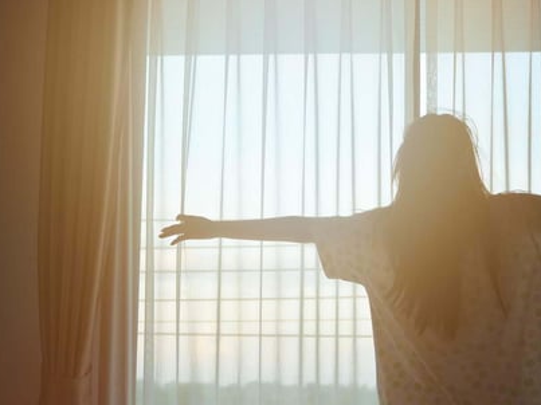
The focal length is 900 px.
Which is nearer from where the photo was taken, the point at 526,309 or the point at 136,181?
the point at 526,309

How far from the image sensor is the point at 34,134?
11.8 feet

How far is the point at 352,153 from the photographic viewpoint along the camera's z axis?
3.34 meters

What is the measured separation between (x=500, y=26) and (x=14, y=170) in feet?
6.36

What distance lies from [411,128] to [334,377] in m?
1.30

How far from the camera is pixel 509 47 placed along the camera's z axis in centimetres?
339

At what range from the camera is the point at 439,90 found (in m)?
3.38

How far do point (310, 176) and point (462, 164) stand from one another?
1.24 metres

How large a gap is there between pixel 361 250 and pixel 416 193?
203mm

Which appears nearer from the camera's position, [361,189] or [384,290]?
[384,290]

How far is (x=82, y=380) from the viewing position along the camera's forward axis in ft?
10.8

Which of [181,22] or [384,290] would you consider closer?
[384,290]

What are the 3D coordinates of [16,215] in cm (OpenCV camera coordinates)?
(-98, 5, 354)

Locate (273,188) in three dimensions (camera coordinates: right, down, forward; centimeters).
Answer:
(1, -5, 337)

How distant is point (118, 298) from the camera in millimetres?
3430

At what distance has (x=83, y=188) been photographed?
3362mm

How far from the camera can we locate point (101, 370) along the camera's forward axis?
3.39 m

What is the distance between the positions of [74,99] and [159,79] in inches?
12.8

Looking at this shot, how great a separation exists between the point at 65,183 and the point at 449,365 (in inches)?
70.9

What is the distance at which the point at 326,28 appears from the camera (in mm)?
3454

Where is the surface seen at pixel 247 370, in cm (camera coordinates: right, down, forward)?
(-8, 62, 331)
